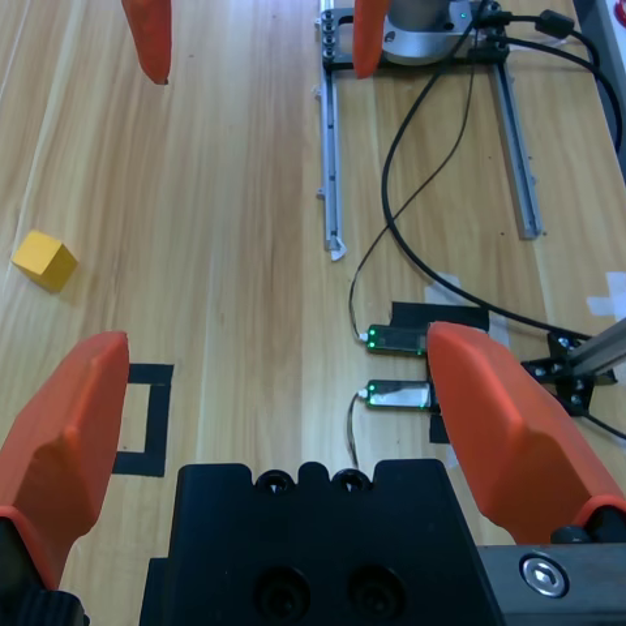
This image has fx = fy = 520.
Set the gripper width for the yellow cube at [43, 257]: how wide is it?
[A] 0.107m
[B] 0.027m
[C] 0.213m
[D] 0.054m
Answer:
D
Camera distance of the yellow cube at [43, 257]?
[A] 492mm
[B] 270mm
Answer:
A
